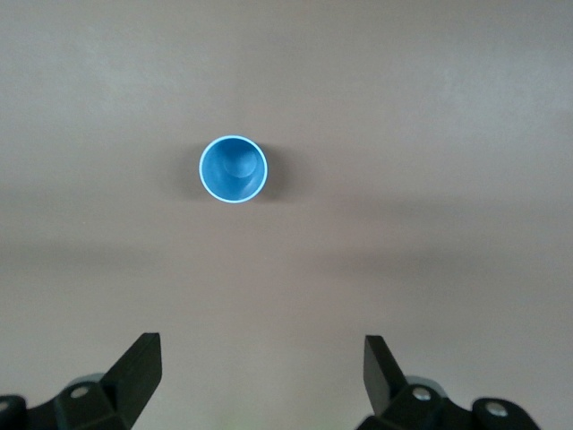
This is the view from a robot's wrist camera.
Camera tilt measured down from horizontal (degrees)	76°
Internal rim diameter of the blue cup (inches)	2.9 inches
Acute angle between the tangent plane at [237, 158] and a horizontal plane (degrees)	7°
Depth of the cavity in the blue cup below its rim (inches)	3.7 inches
